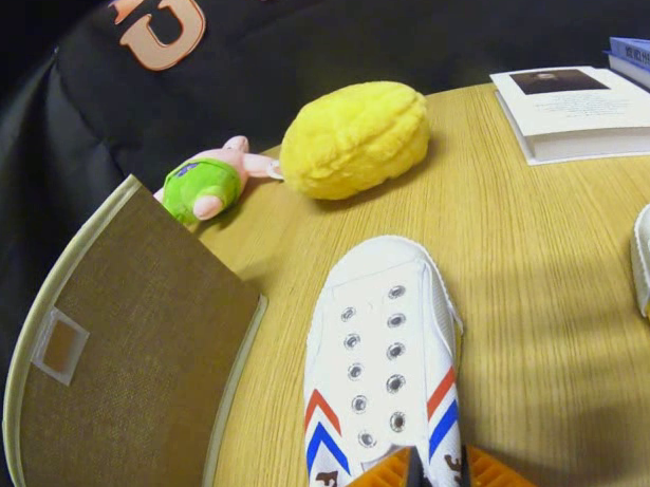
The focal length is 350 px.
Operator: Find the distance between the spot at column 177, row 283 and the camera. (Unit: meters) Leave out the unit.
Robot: 0.233
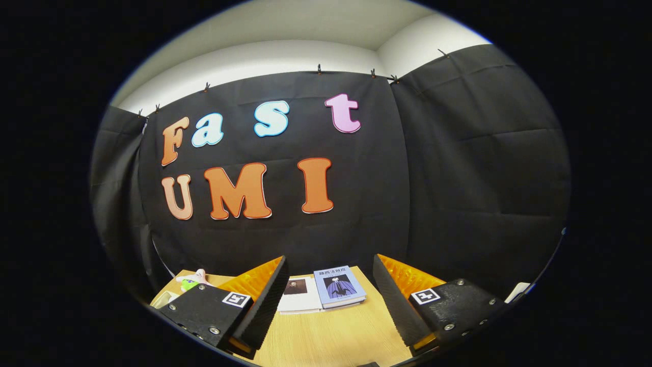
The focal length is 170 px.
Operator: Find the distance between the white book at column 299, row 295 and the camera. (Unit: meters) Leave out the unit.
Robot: 0.535
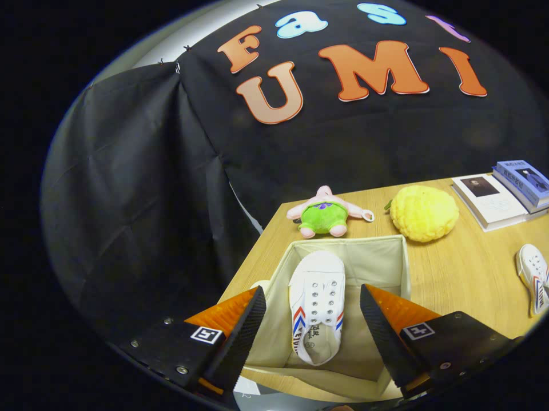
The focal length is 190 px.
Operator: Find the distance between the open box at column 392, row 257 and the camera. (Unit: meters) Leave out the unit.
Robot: 0.223
